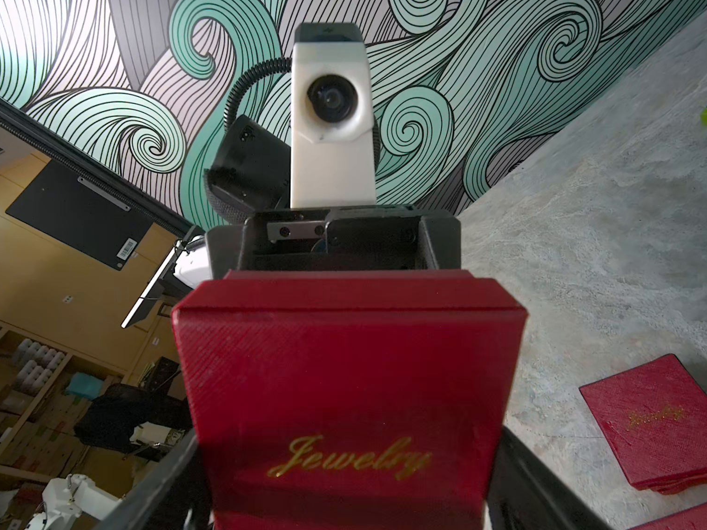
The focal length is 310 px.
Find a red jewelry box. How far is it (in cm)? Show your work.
Position in the image: (348, 374)
Opposite edges: (191, 409), (504, 409)
Apparent size = 504 - 191 = 313 px
Physical size: about 7.1 cm
Depth = focal length * physical size / apparent size = 310 * 7.1 / 313 = 7.0 cm
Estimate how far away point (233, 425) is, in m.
0.07
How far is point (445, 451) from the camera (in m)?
0.07
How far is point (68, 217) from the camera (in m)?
0.69
